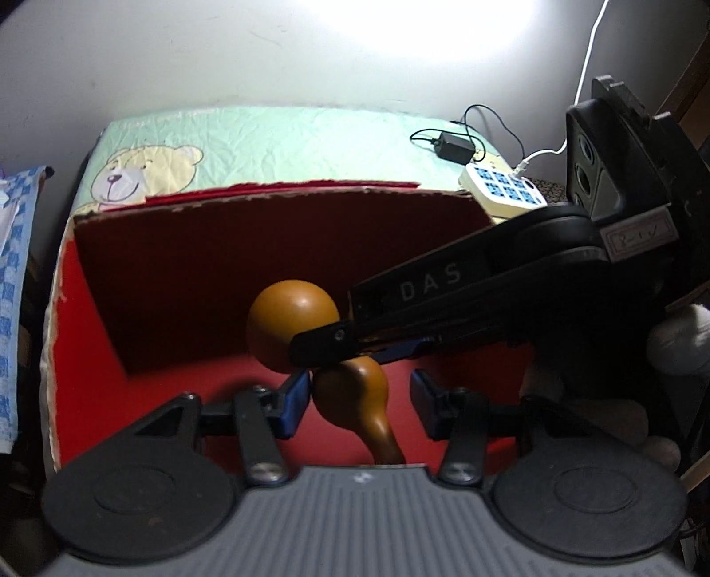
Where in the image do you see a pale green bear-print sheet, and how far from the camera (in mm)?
[266, 142], 428 mm

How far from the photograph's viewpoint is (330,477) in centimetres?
5.9

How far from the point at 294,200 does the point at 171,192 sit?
23.2 cm

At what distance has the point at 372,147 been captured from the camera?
50.0 centimetres

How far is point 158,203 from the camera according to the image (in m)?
0.158

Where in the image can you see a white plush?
(679, 341)

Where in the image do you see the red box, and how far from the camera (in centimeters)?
[266,195], 18.6 centimeters

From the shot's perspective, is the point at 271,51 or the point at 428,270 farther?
the point at 271,51

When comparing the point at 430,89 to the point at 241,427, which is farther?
the point at 430,89

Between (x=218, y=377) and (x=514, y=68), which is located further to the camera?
(x=514, y=68)

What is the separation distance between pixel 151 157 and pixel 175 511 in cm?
45.7

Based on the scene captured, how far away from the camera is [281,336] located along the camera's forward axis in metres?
0.163

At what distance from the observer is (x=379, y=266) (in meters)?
0.304

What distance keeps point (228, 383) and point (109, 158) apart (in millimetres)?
368

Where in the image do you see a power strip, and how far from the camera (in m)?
(501, 190), 0.487 m

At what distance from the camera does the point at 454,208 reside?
26.3 centimetres

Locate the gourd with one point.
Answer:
(291, 328)

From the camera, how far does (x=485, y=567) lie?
0.035 meters

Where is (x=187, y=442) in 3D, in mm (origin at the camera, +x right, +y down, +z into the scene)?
(-45, 37, 68)

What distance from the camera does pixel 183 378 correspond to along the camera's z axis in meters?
0.225

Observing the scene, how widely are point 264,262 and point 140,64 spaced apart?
432mm

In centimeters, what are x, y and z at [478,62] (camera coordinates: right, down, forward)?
(23.4, -48.8, 54.0)
